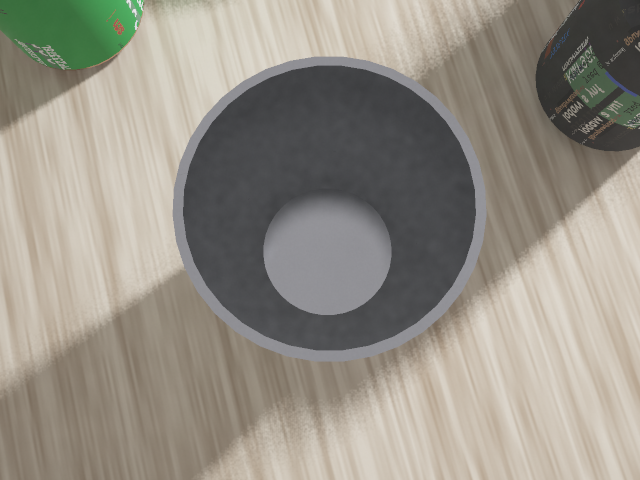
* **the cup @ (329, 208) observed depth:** 255 mm
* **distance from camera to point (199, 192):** 175 mm
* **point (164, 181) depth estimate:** 262 mm
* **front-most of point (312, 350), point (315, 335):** point (312, 350)
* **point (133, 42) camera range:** 275 mm
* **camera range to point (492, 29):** 274 mm
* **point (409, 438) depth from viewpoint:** 242 mm
